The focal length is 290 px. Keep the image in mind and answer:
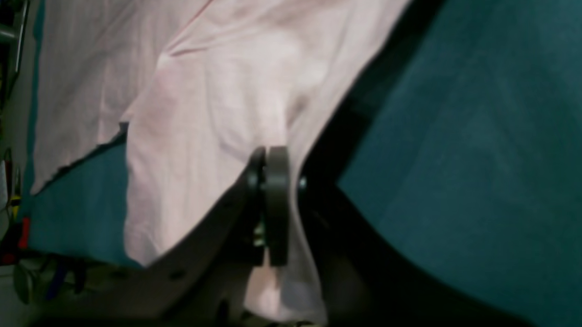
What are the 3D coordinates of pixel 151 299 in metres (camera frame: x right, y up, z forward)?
(-0.025, -0.024, 0.050)

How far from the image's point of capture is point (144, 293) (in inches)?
2.00

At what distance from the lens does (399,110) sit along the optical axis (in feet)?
0.363

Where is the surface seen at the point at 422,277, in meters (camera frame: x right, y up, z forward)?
(0.027, -0.023, 0.058)

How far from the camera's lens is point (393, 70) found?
110 millimetres

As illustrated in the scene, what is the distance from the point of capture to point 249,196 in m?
0.087

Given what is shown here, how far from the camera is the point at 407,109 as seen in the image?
110mm

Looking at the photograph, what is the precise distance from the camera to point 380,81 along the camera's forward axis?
110 millimetres

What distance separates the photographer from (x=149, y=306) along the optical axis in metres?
0.048

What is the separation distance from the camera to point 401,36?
0.109 m

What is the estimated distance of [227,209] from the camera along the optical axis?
80mm
